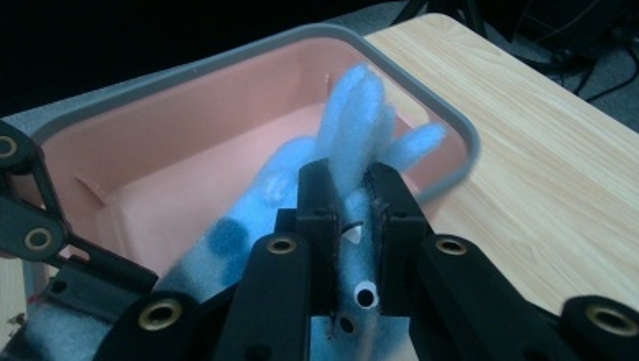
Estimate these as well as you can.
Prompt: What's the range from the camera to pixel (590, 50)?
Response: 128.7 centimeters

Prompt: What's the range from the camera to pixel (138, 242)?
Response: 28.1 centimeters

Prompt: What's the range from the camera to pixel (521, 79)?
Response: 40.3 centimeters

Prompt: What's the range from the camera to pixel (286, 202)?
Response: 10.0 centimeters

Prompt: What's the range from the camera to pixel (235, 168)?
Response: 32.6 centimeters

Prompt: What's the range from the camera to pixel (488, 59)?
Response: 42.5 centimeters

